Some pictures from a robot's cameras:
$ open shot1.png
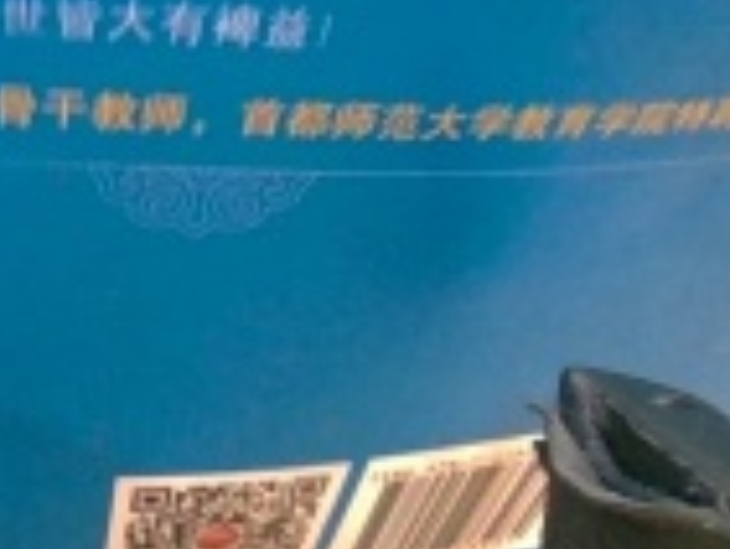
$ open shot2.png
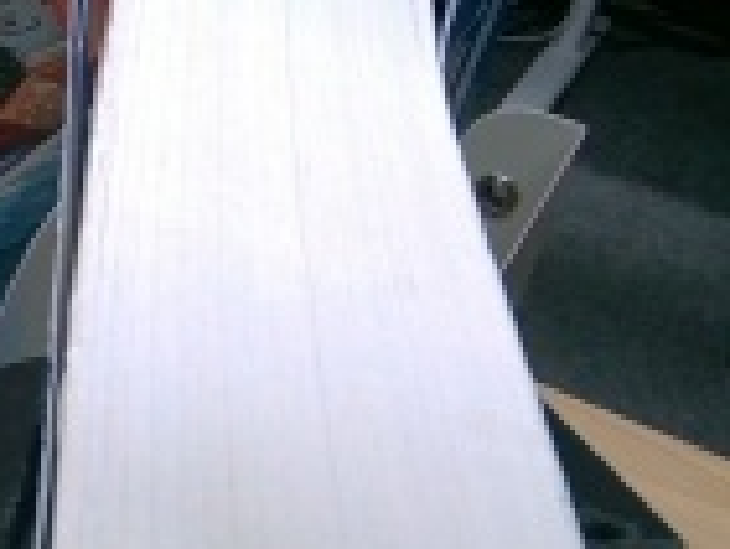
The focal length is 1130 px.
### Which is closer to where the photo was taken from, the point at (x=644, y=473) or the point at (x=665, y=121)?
Looks like the point at (x=644, y=473).

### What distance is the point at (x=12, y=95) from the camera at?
256 mm or so.

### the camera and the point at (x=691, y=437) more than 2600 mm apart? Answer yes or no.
No.

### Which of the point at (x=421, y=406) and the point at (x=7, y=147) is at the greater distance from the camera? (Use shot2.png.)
The point at (x=7, y=147), it's more distant.

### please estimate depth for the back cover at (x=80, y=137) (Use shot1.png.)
It's about 88 mm away.

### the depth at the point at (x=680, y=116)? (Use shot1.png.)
Close to 110 mm.

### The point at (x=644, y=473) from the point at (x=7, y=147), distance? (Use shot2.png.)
257 mm

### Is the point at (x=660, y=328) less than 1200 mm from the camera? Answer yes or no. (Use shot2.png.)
No.

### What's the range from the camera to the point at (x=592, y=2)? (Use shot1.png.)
I'd say 97 mm.

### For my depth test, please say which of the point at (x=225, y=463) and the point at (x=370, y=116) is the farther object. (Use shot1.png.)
The more distant is the point at (x=225, y=463).

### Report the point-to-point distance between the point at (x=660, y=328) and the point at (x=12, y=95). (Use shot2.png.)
I get 1338 mm.

